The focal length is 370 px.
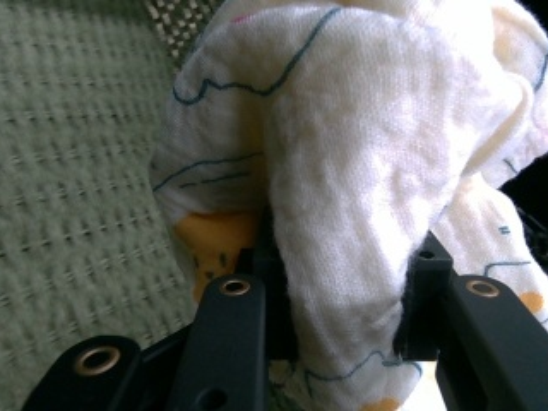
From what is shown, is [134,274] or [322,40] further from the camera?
[134,274]

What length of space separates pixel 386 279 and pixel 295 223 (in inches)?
0.82

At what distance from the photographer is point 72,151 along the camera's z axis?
0.764 feet

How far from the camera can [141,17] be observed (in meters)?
0.30

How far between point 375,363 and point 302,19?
0.07 m

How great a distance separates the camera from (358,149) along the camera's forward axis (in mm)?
69

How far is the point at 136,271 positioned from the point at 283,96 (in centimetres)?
19.2

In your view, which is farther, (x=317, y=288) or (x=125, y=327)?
(x=125, y=327)

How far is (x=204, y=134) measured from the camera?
0.09m

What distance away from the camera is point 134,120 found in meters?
0.27

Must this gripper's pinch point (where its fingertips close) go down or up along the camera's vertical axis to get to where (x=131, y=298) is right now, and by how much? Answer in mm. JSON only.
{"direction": "down", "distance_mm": 48}

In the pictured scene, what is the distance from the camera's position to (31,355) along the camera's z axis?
0.19 m

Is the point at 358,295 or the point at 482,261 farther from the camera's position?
the point at 482,261

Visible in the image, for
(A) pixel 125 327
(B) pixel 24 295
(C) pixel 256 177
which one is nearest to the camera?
(C) pixel 256 177

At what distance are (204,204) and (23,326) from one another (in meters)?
0.15

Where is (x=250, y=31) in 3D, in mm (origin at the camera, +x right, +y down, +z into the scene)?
(-5, -35, 76)

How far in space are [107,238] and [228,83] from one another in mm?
180

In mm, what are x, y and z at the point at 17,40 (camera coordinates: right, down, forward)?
(-152, -99, 234)

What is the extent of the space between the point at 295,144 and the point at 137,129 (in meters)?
0.22

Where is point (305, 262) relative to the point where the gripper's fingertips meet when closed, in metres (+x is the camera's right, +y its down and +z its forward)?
(-0.012, 0.004, -0.039)

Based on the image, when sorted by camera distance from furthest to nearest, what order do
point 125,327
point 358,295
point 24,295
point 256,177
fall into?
point 125,327 > point 24,295 > point 256,177 > point 358,295

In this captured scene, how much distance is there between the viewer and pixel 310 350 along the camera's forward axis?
0.08m

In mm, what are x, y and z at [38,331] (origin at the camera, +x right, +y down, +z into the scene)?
(-118, 63, 196)

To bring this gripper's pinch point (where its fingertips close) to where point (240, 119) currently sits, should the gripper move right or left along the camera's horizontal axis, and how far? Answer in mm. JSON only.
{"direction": "left", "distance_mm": 26}

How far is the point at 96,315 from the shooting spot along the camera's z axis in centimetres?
21.5

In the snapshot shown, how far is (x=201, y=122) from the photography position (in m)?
0.09

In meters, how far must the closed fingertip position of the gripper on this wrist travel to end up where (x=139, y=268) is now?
0.16
